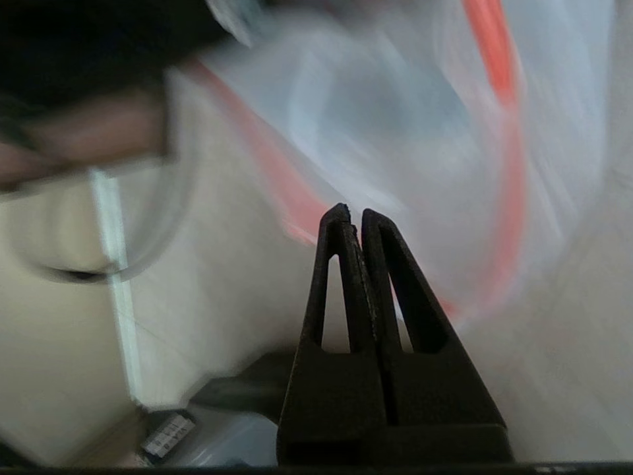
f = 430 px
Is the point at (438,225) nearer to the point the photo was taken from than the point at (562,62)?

No

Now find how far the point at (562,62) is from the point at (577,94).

3.6 cm

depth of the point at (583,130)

43.2 cm

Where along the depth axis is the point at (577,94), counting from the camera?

42.3 cm

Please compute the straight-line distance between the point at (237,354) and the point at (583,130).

61.2 cm

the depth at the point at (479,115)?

44.5 cm

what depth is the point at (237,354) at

74.9 cm

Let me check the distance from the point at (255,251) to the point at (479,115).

38.0 cm

